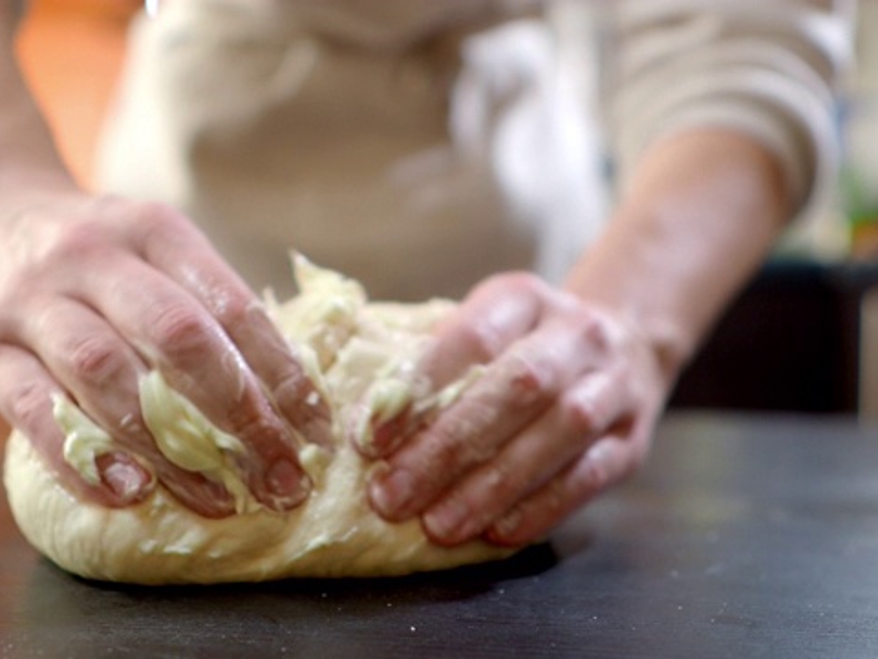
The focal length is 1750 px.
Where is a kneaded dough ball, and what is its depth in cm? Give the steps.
Position in the image: (253, 535)
Edges: (41, 550), (454, 388)
Size in pixels = sqrt((454 - 41)^2 + (550 - 388)^2) = 444 px
Actual size ≈ 16.0 cm
Depth = focal length * actual size / size in pixels = 1750 * 16.0 / 444 = 63.1 cm
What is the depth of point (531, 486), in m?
0.649
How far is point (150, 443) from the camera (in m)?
0.607
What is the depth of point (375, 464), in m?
0.642
